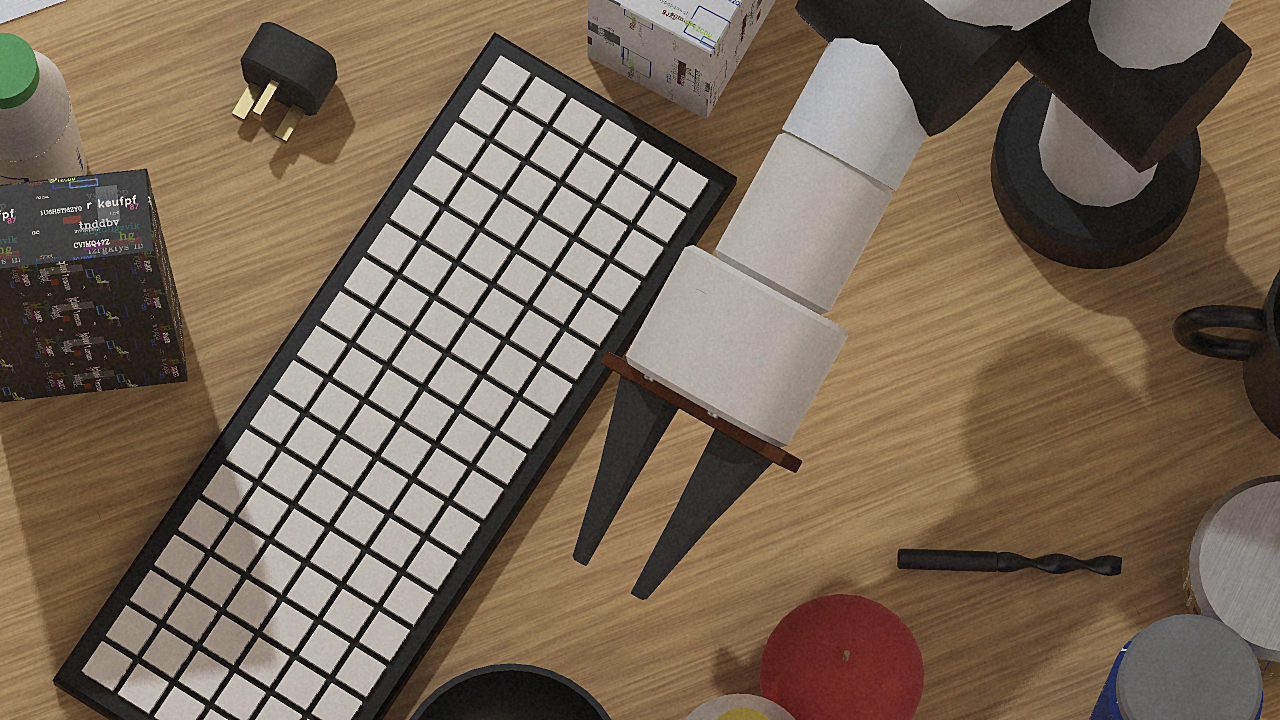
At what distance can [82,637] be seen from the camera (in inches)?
87.33

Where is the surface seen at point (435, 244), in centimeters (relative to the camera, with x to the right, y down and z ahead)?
(-9.2, -5.2, 226.8)

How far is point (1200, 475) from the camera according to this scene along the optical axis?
2.259 metres

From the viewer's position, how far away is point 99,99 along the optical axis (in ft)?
7.558

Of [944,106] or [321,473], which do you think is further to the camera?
[321,473]

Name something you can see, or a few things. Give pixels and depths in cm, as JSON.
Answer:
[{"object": "plug", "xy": [284, 77], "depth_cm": 226.8}, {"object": "keyboard", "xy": [404, 411], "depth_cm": 224.8}]

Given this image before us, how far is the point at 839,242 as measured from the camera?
2090mm

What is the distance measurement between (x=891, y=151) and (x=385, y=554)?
0.308 m

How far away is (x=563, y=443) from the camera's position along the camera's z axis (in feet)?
7.393

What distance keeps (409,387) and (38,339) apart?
172mm

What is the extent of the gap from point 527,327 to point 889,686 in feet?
0.780

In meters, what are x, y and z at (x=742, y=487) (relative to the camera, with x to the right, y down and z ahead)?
(0.043, 0.053, 2.101)

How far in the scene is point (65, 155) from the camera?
223.5cm

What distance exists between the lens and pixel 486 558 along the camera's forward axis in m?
2.235

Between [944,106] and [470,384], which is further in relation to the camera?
[470,384]

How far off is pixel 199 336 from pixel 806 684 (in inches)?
12.81

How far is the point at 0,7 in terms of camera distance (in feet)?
10.494
